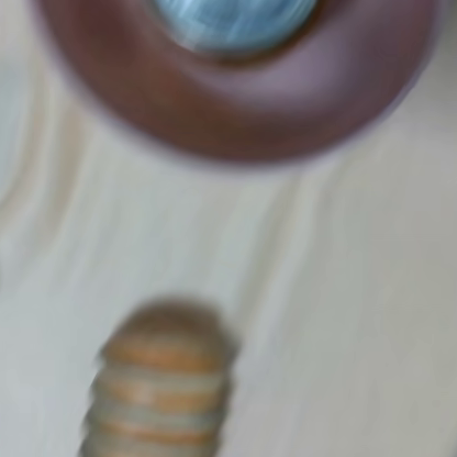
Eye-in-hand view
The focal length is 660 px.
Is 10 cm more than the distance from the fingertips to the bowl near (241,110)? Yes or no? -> no
